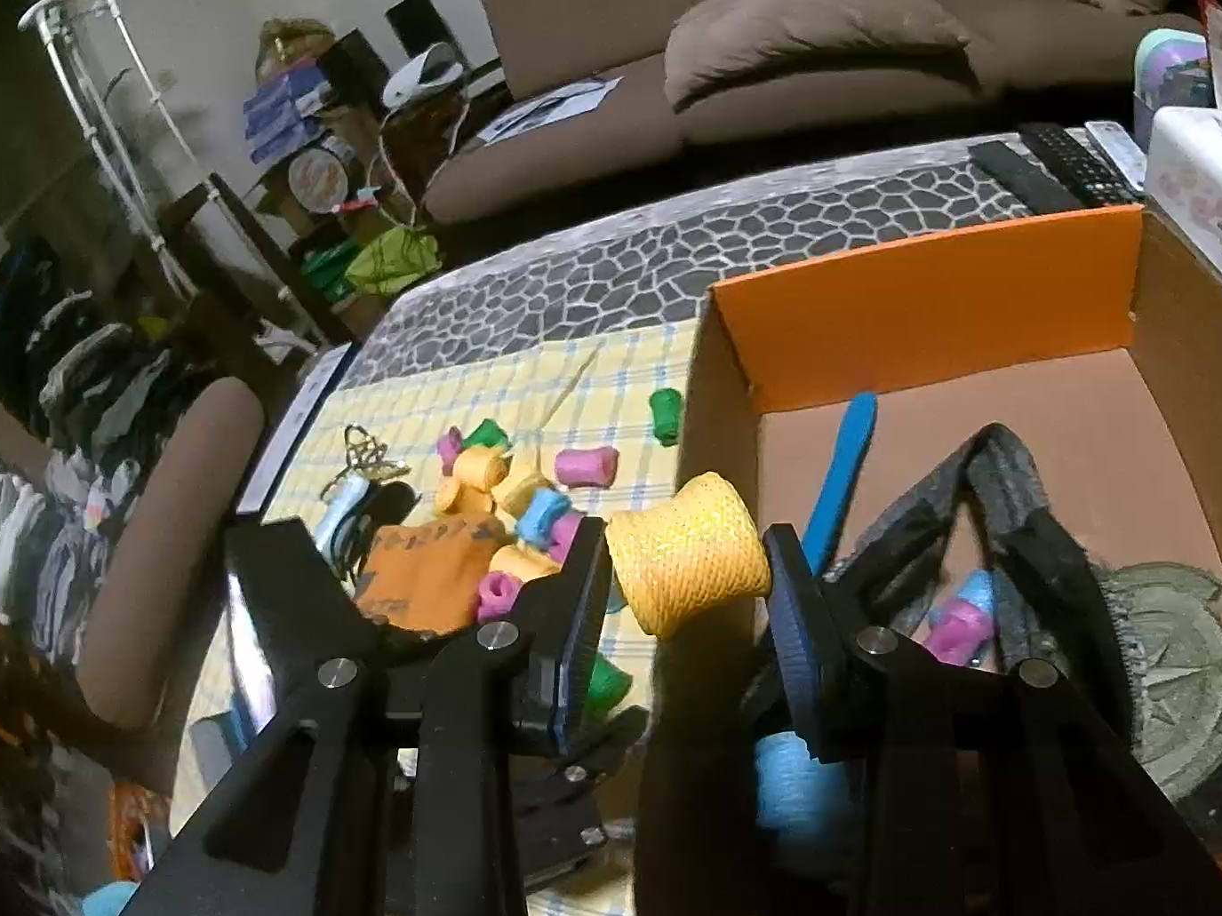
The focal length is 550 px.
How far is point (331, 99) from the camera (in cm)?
130.8
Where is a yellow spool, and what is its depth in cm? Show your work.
Position in the image: (691, 561)
Opposite edges: (619, 585), (755, 525)
Size in pixels = sqrt((755 - 619)**2 + (585 - 525)**2) = 149 px
True size ~ 2.8 cm
Distance = focal length * true size / size in pixels = 550 * 2.8 / 149 = 10.3 cm
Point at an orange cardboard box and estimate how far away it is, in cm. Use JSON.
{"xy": [930, 327], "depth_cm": 25.8}
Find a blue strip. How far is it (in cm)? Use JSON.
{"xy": [841, 476], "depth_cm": 25.1}
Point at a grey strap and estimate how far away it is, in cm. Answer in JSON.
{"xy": [1010, 495], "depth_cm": 17.4}
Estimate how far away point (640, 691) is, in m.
0.228
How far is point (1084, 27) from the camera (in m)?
0.660
